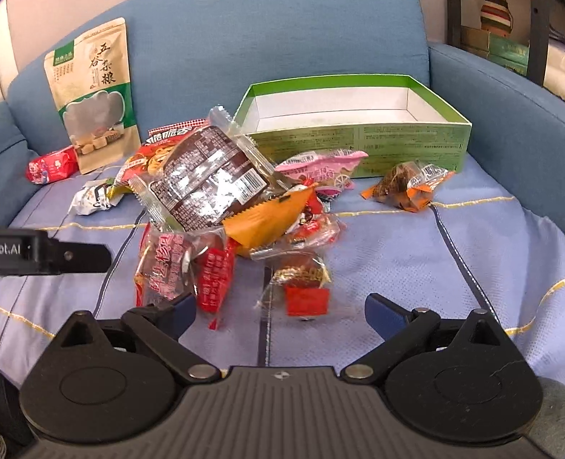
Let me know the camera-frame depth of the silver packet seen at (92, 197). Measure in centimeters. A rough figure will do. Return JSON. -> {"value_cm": 29}
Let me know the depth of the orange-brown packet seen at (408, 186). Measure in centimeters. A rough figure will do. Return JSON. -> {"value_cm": 21}
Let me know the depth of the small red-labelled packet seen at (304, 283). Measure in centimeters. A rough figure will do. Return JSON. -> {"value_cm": 17}
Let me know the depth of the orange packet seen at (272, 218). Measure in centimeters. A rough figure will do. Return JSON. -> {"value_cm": 18}
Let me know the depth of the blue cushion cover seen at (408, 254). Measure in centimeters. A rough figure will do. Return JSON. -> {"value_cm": 20}
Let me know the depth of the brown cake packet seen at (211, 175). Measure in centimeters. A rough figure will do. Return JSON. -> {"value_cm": 21}
